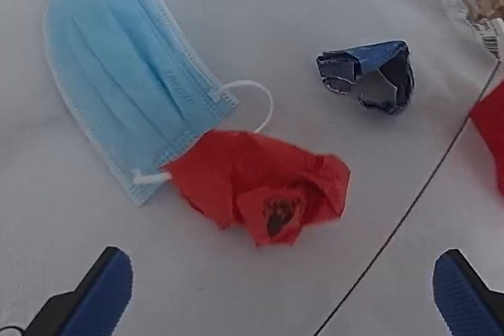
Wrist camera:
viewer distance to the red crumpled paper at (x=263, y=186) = 16 cm
